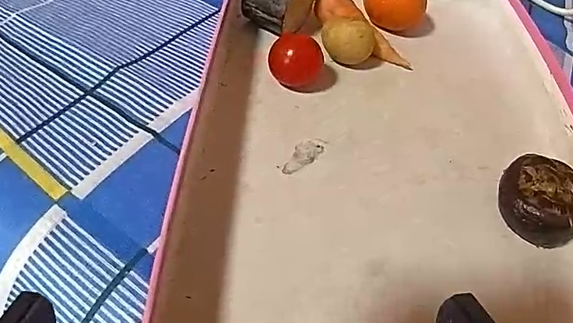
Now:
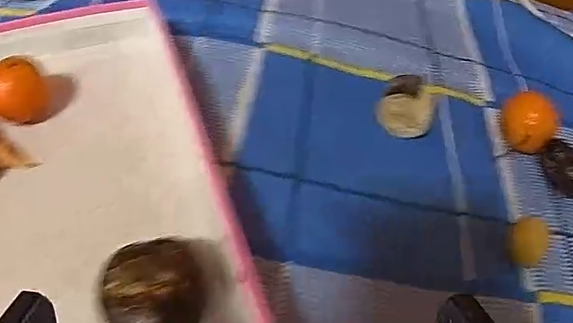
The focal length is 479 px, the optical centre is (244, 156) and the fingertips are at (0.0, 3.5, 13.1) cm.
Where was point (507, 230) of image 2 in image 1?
out of view
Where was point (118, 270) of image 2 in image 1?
[532, 169]
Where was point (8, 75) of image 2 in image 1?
out of view
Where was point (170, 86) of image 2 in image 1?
[532, 52]
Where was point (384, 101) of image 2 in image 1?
out of view
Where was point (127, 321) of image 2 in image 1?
[529, 214]
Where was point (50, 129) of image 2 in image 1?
[415, 46]
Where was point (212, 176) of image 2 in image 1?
out of view
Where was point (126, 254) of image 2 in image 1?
[536, 159]
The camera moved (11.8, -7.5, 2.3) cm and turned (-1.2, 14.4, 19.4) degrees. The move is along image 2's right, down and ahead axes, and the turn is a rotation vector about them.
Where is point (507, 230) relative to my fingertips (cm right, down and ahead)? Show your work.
In image 1: out of view, so can't triangulate
Depth by eye ≈ 24.2 cm
Right of the camera ≈ 15.0 cm
Down from the camera ≈ 4.2 cm
From the fingertips = (right, down, depth) − fingertips = (15.0, 4.2, 24.2) − (0.0, 3.5, 13.1) = (15.0, 0.7, 11.1) cm
Would closing now pinch that exact spot? no
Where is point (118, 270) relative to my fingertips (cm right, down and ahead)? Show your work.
In image 1: (532, 169)
Lens distortion: too large to triangulate
Depth by eye ≈ 17.8 cm
Right of the camera ≈ -4.9 cm
Down from the camera ≈ 4.4 cm
From the fingertips = (right, down, depth) − fingertips = (-4.9, 4.4, 17.8) − (0.0, 3.5, 13.1) = (-4.9, 0.9, 4.7) cm
Would closing now pinch that exact spot? no
